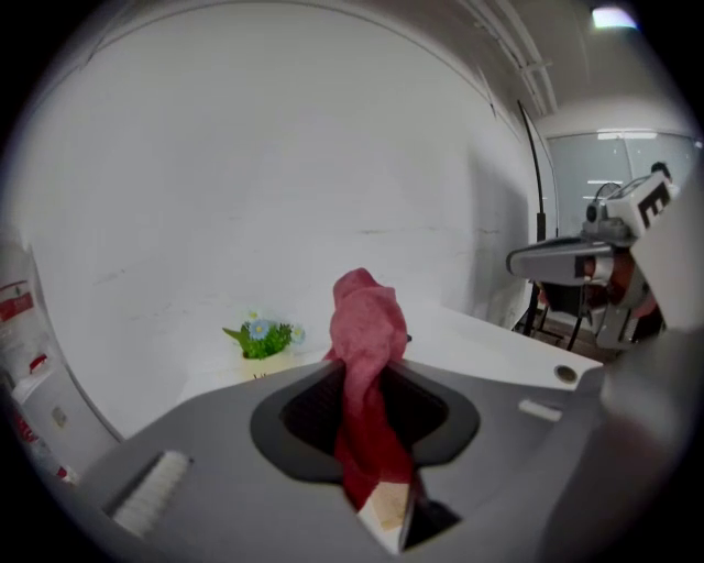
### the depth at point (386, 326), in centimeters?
11.0 centimeters.

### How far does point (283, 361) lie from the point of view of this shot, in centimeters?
32.0 centimeters.

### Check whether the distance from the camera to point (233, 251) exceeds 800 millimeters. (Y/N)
N.

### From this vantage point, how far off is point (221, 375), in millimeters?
324 millimeters.

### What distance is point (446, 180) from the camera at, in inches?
22.0 inches.

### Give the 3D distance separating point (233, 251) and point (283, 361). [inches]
10.5 inches.

